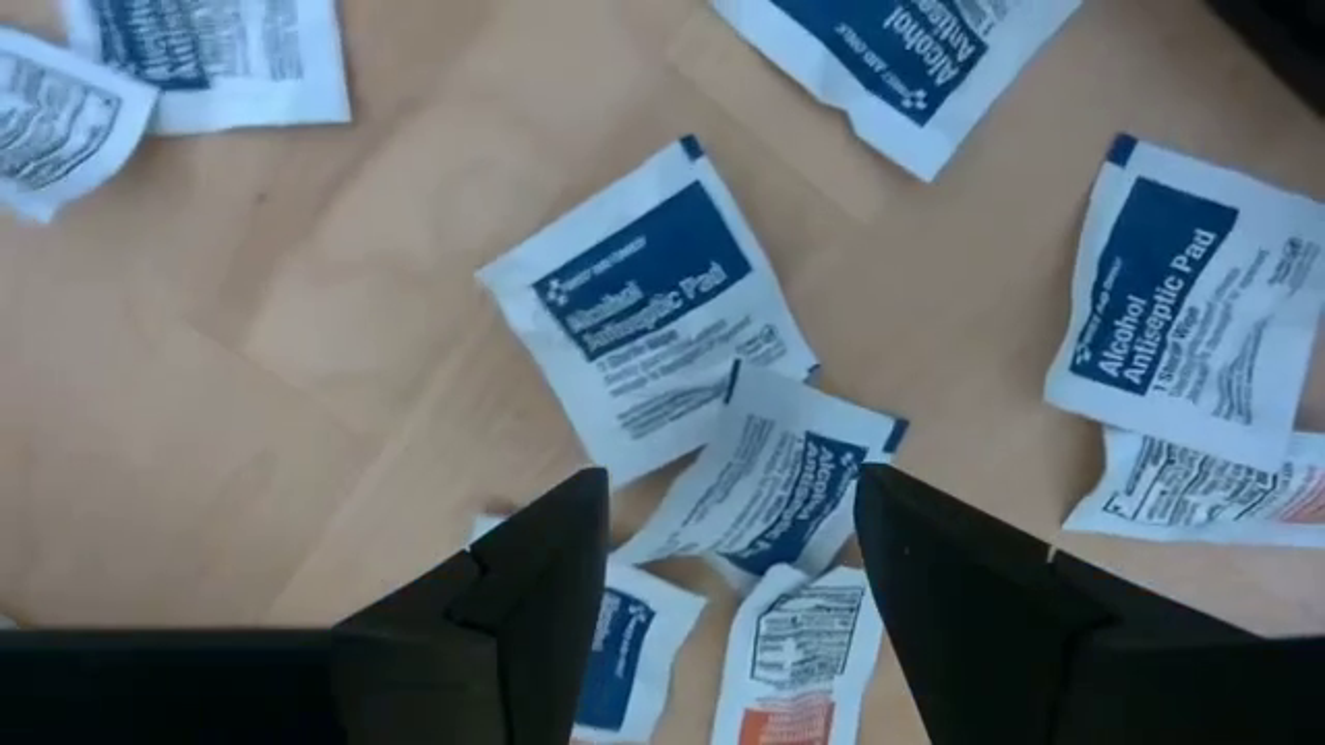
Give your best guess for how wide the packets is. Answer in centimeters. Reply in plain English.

I'd put it at 4.8 cm.

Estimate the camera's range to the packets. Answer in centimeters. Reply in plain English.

About 12.5 cm from the camera.

